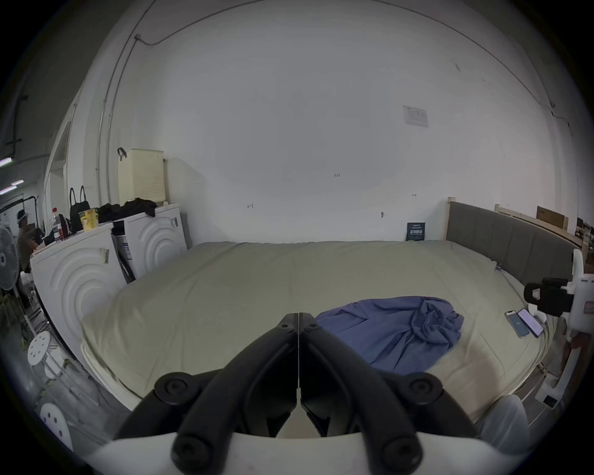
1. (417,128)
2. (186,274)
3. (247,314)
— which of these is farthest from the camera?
(417,128)

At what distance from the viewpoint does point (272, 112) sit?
3.487ft

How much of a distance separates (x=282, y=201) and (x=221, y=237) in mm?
610

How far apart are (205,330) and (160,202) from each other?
1.29 metres

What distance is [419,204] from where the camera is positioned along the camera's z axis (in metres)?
1.14

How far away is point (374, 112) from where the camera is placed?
3.227ft

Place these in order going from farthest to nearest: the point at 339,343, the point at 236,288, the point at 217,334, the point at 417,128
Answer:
1. the point at 417,128
2. the point at 236,288
3. the point at 217,334
4. the point at 339,343

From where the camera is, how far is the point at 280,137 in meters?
1.11

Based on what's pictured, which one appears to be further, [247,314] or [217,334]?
[247,314]

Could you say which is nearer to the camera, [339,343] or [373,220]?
[339,343]

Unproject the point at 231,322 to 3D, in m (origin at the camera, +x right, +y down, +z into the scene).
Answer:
(-0.206, 0.264, 0.485)

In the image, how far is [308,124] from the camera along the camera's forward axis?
1071 mm

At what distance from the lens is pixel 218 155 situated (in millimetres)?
1188

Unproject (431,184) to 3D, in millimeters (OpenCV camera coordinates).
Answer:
(1055, -420, 1080)

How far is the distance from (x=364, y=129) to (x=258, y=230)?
1092 millimetres

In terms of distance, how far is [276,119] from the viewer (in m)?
1.08

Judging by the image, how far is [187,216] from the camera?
1366mm

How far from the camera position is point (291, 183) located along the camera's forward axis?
1.21 meters

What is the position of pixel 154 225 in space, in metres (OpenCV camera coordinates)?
(-0.964, -0.083, 0.936)

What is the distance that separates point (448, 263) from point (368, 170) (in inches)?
31.48

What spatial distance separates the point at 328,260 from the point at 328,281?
0.22 metres

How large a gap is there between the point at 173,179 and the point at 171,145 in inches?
12.94

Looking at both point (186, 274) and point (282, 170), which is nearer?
point (186, 274)
